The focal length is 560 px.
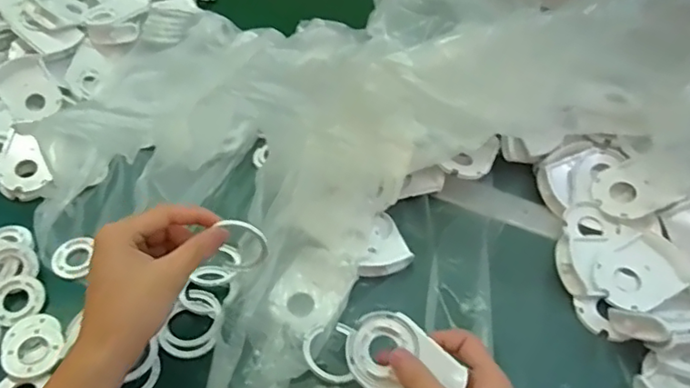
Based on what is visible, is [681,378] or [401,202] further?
[401,202]

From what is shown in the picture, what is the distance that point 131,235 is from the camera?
378 millimetres

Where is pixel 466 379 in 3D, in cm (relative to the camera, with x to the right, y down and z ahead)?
(8.1, 12.4, 38.2)

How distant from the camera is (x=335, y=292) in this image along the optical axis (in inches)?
18.84

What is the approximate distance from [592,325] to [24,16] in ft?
2.281

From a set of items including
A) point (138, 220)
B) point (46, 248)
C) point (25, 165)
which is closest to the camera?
point (138, 220)

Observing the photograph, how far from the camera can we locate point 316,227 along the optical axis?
0.509 meters

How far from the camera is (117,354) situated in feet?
1.171

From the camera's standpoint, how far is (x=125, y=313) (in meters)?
0.364

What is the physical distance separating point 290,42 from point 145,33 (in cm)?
18.3

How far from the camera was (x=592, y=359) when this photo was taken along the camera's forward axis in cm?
47.5

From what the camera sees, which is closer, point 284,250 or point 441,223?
point 284,250

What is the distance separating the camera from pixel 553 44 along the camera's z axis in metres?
0.490

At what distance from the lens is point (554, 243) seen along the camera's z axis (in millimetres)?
541

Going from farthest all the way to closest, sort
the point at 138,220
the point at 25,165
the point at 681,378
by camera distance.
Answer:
the point at 25,165
the point at 681,378
the point at 138,220

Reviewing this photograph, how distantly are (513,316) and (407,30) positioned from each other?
0.312m

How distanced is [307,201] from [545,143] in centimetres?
26.4

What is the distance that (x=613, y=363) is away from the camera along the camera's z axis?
47.0 centimetres

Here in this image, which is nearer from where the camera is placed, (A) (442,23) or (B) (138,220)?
(B) (138,220)

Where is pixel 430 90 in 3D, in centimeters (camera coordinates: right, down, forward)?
(6.4, -7.9, 42.6)

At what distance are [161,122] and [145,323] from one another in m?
0.178

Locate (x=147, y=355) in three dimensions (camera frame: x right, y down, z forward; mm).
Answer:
(-156, 127, 435)

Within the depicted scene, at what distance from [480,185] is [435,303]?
169 millimetres
